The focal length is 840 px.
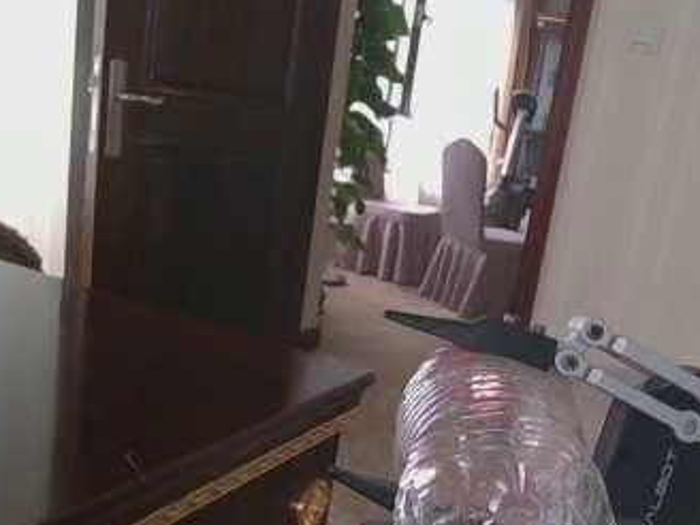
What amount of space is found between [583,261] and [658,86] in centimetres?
50.0

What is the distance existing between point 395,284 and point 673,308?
7.869 ft

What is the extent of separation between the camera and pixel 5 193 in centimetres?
235.5

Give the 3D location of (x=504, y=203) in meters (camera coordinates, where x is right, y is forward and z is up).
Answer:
(0.926, 4.990, 0.351)

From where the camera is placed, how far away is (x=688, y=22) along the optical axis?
6.919ft

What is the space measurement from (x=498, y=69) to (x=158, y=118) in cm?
346.0

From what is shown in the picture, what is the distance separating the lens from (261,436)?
534 mm

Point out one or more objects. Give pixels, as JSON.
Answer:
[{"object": "bottle", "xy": [502, 487]}]

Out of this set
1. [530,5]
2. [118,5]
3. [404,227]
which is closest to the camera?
[118,5]

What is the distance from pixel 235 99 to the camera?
8.003 feet

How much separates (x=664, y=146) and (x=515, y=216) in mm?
2863

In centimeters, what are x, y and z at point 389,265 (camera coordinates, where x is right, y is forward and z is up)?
(21.4, 445.4, -1.9)

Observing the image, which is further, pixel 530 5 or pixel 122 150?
pixel 530 5

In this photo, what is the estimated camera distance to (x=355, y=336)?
11.671ft

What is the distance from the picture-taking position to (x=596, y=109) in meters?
2.24

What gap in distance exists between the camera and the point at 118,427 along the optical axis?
0.49 metres

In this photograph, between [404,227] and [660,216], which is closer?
[660,216]

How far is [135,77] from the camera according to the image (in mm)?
2177
